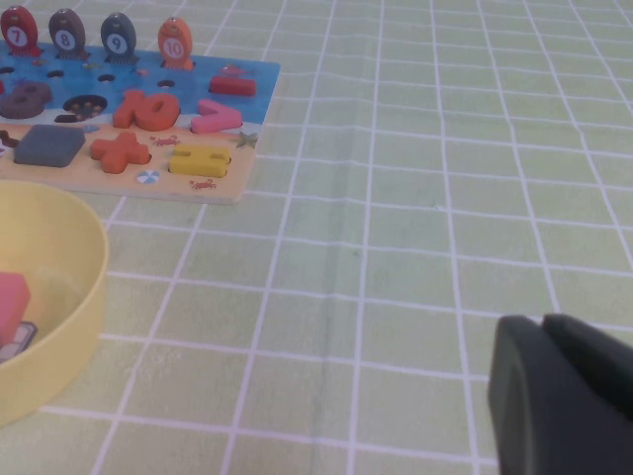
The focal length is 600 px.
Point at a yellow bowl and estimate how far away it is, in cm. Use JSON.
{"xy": [53, 239], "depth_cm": 29.2}
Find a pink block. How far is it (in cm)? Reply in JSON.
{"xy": [219, 118], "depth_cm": 40.8}
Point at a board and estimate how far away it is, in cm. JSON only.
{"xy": [89, 84], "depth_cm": 44.7}
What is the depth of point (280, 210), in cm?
35.3
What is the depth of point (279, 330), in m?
0.284
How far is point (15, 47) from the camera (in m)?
0.476
